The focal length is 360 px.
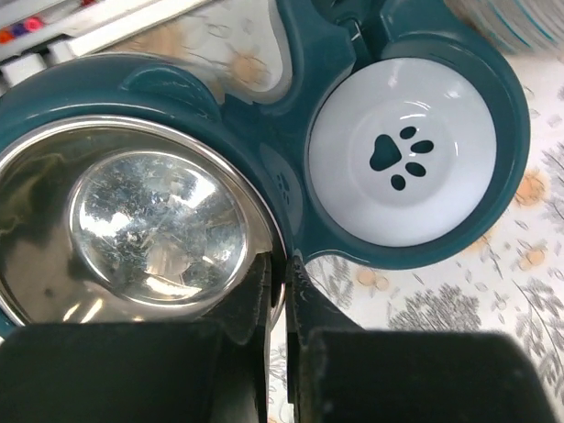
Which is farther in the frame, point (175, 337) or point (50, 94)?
point (50, 94)

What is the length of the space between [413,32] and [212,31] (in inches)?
3.78

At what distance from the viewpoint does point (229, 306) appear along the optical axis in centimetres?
8.9

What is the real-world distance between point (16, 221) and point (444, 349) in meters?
0.156

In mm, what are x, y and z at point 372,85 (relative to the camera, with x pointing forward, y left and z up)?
(174, -44, 61)

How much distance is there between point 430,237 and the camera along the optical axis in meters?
0.184

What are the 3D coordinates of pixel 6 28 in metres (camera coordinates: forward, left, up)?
(0.174, 0.134, 0.089)

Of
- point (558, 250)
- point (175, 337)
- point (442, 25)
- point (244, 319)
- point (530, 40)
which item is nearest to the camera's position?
point (175, 337)

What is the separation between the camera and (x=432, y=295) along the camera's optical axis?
22.4 centimetres

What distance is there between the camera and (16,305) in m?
0.141

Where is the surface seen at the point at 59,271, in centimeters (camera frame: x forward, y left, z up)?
(15.1, 9.5, -2.6)

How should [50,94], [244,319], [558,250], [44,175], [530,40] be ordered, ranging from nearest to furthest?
[244,319], [50,94], [44,175], [530,40], [558,250]

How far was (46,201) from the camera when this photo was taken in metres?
0.141

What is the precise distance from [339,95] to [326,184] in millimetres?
44

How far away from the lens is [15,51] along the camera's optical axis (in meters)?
0.177

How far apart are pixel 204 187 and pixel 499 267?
0.190m

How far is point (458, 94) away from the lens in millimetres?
172

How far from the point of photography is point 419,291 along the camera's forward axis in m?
0.223

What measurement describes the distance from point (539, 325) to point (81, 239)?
277 millimetres

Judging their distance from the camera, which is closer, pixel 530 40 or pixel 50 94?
pixel 50 94

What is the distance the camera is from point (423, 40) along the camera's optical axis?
0.162 meters

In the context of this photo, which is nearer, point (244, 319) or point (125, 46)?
point (244, 319)

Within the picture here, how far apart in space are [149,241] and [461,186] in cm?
15.4
